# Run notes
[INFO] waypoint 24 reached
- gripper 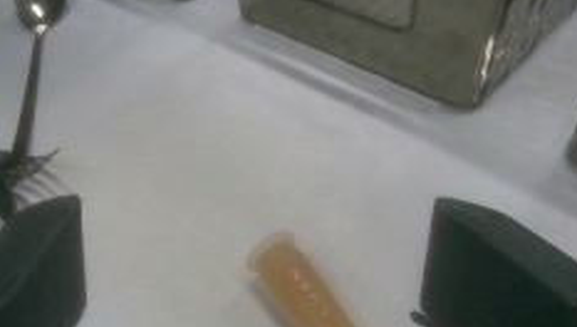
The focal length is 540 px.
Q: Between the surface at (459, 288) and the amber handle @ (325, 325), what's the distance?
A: Roughly 9.7 cm
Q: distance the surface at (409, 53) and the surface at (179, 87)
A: Roughly 11.8 cm
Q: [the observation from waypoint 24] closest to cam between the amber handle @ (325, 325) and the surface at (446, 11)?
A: The amber handle @ (325, 325)
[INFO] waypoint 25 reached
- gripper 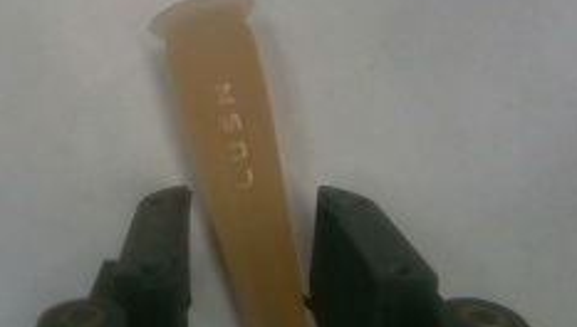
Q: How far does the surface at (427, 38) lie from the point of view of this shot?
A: Roughly 12.4 cm
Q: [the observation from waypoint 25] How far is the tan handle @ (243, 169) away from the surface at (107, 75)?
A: Roughly 4.0 cm
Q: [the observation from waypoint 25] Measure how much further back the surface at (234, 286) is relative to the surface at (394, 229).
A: Roughly 2.1 cm
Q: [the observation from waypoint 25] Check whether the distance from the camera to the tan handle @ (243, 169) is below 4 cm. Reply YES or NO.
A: NO
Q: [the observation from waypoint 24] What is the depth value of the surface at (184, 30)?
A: Roughly 32.8 cm
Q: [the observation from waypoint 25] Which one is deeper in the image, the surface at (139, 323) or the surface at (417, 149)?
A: The surface at (417, 149)
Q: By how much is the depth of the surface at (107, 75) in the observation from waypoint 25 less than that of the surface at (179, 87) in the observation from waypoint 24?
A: 17.6 cm
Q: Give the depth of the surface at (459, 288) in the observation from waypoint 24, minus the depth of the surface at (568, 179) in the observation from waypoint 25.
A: -3.1 cm
